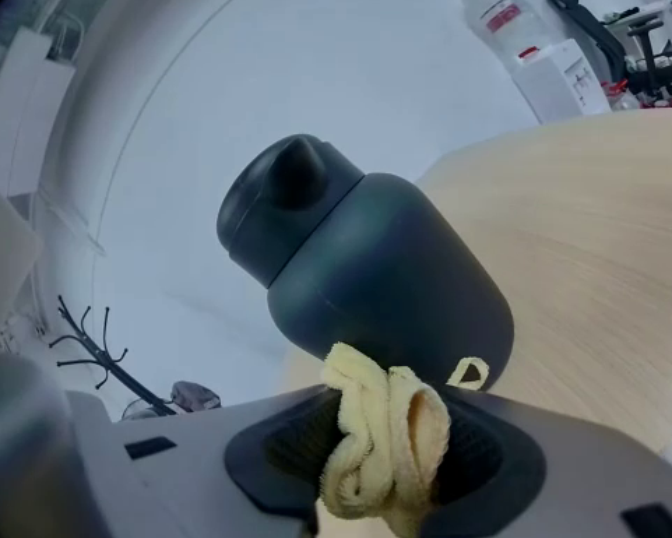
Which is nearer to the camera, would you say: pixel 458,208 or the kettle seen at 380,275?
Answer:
The kettle seen at 380,275.
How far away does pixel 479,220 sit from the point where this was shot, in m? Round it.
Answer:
About 0.30 m.
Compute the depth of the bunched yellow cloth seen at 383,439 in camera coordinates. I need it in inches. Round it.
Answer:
About 3 in.
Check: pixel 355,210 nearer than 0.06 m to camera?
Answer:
No.
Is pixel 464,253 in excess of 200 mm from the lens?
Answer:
No.
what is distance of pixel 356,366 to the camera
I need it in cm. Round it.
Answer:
About 10 cm.
